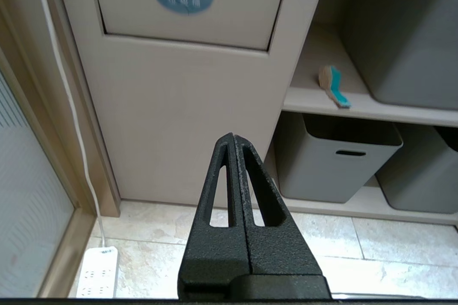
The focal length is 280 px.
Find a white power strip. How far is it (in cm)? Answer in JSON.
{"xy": [100, 263], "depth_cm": 76.5}
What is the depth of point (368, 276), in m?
0.823
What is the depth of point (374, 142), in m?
0.818
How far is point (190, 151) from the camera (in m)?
0.717
